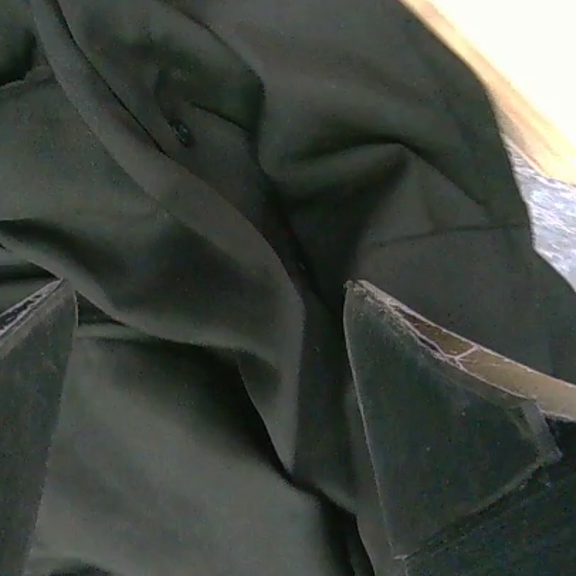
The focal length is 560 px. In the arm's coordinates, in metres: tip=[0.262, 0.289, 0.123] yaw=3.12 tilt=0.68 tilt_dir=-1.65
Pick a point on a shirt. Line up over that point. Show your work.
Shirt: pixel (189, 179)
Where the gripper would land: (203, 258)
Offset right in the picture ≈ -0.005 m
Offset up in the picture ≈ 0.028 m
Picture right, in the arm's axes = (cos(yaw), sin(yaw)) = (cos(3.12), sin(3.12)) = (-1.000, 0.022)
Picture up, in the arm's axes = (-sin(yaw), cos(yaw)) = (-0.022, -1.000)
Move = offset right × picture right + offset up × picture up = -0.005 × (-1.000, 0.022) + 0.028 × (-0.022, -1.000) = (0.004, -0.028) m
New position = tip + move = (0.262, 0.289) + (0.004, -0.028) = (0.266, 0.261) m
Distance to move = √(0.004² + (-0.028)²) = 0.028 m
Already lined up (within 0.02 m)? 0.028 ≥ 0.02, so no
